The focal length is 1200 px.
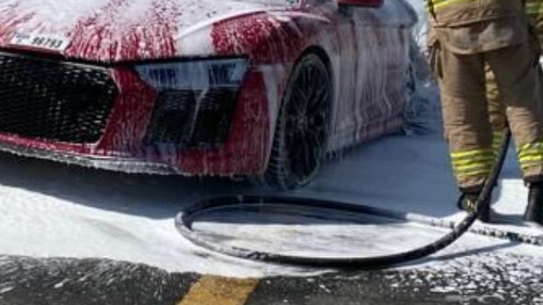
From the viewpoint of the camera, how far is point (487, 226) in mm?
5397

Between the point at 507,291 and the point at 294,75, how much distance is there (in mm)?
1566

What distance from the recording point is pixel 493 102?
5.55 metres

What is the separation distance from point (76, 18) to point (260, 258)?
1.49m

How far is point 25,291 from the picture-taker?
429cm

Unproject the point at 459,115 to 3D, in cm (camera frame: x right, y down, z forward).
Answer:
(83, -17, 537)

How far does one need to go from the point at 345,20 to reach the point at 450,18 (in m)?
1.12

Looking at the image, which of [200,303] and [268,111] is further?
[268,111]

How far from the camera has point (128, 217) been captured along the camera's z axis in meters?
5.24

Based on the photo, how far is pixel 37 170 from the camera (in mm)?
5846

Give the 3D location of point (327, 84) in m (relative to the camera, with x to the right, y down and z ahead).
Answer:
(0.28, -0.34, 6.03)

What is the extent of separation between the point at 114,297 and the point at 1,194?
4.52 feet

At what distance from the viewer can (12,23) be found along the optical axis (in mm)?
5422

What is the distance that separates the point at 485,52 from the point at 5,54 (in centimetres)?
211

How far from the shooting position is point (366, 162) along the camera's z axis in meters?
6.60

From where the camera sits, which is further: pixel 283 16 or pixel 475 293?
pixel 283 16

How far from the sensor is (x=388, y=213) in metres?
5.47

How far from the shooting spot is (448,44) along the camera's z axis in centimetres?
530

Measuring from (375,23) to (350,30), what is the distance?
0.41m

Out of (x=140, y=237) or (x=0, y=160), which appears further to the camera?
(x=0, y=160)

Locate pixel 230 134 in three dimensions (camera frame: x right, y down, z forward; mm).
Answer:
(-179, -79, 5290)
